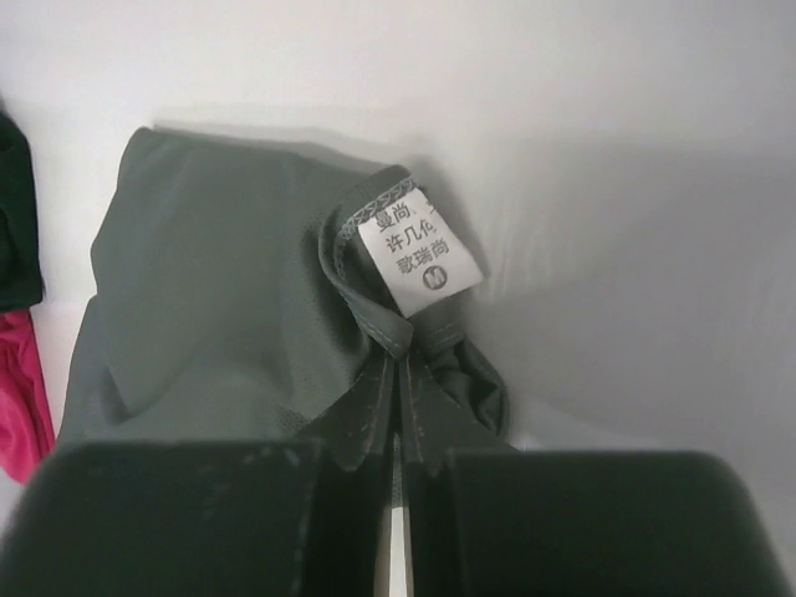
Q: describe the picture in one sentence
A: A dark two-fingered gripper is at a crumpled grey-green cloth with a white tag printed in Chinese characters and an M, on a pale surface with dark green and bright pink fabric at the left edge.
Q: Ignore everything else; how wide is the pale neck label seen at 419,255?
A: ~1 inch.
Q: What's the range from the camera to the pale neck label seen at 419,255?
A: ~5 inches.
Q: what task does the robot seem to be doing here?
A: Grasping a piece of fabric
